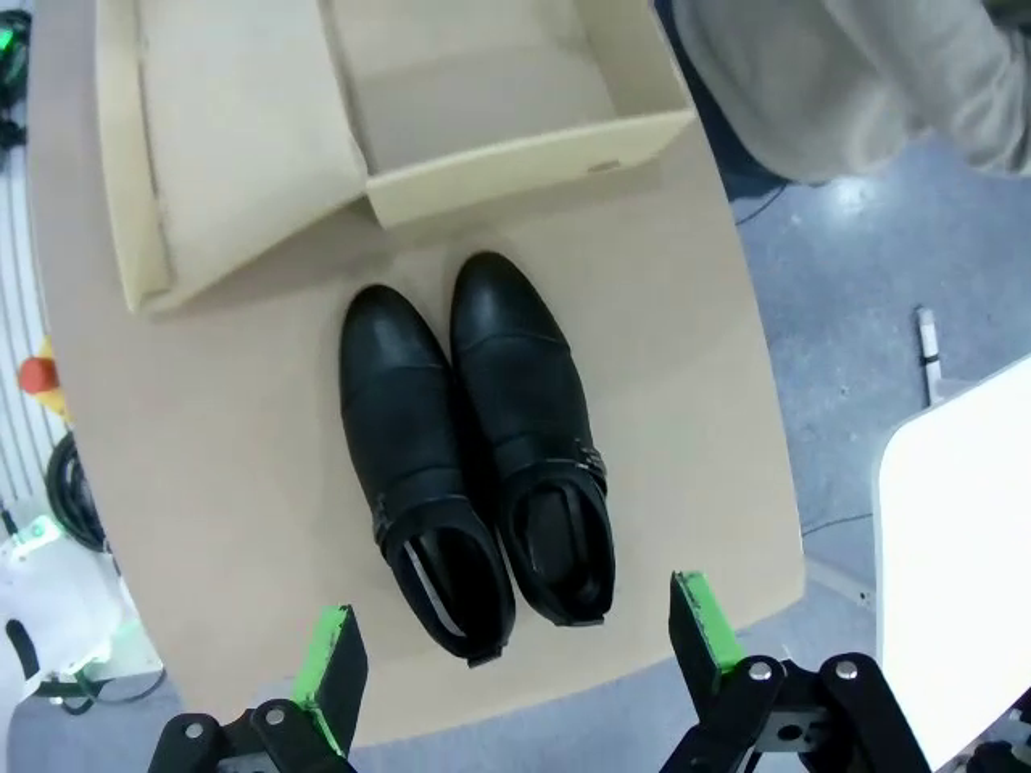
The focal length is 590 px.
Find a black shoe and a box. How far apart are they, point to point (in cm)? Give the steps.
Black shoe: pixel (509, 350), depth ≈ 38.0 cm
Box: pixel (392, 103), depth ≈ 40.8 cm
Offset across the image ≈ 21.6 cm
Depth offset = 40.8 − 38.0 = 2.8 cm
Distance = √(offset across the image² + depth offset²) = √(21.6² + 2.8²) = 21.8 cm
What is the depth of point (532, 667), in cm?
45.8
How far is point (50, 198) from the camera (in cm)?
42.4
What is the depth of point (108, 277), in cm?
43.4
